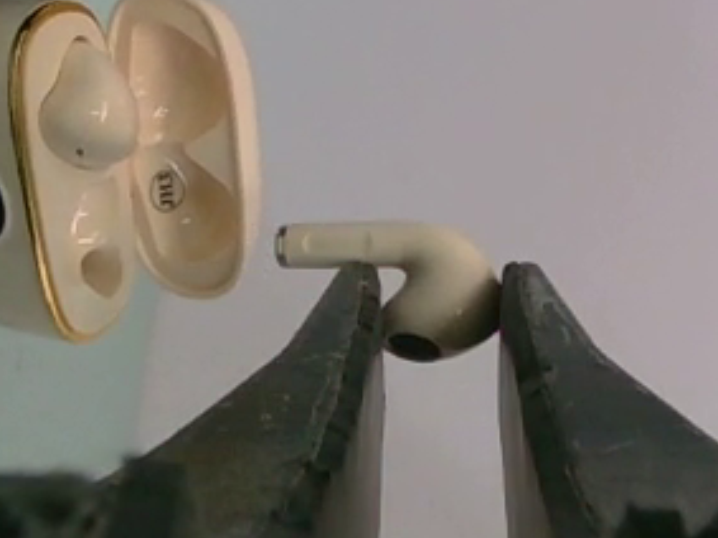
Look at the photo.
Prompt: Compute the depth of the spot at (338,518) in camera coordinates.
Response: 74 mm

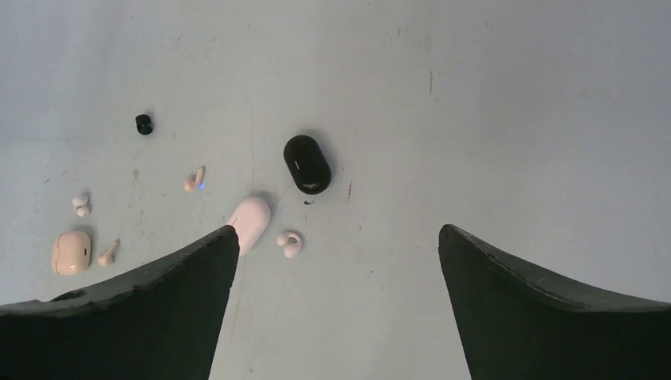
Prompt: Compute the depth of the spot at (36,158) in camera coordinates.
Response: 483 mm

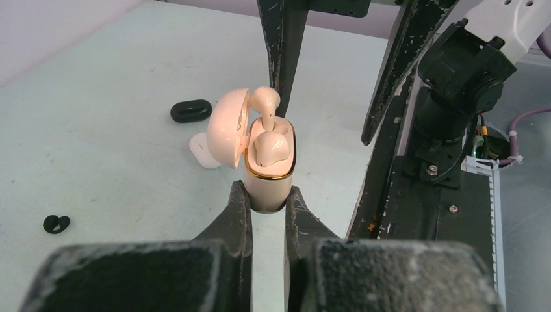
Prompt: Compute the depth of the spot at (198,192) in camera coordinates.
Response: 372 mm

